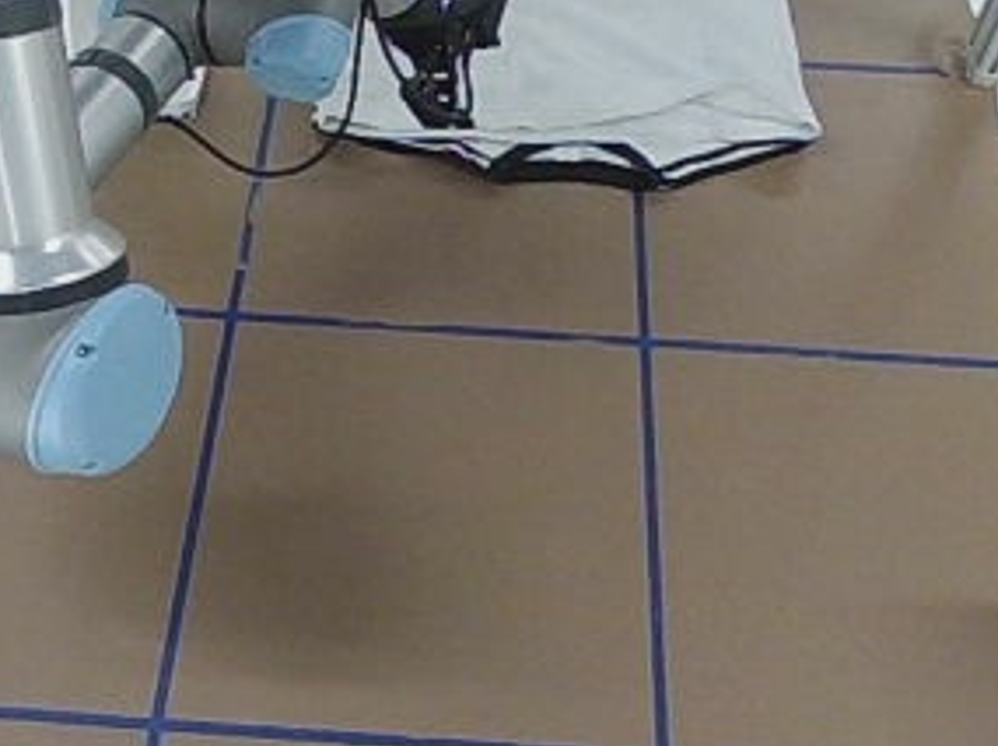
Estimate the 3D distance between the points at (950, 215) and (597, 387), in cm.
43.9
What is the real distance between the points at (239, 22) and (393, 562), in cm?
46.3
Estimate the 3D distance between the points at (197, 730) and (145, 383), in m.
0.369
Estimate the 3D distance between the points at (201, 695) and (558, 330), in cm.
47.9
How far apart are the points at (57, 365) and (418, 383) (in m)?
0.530
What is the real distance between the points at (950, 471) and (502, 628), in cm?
43.5
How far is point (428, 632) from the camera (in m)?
1.065
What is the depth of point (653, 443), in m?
1.178
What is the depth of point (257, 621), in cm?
107.1
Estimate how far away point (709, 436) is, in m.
1.182
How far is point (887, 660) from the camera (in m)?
1.057
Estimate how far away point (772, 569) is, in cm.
110.4
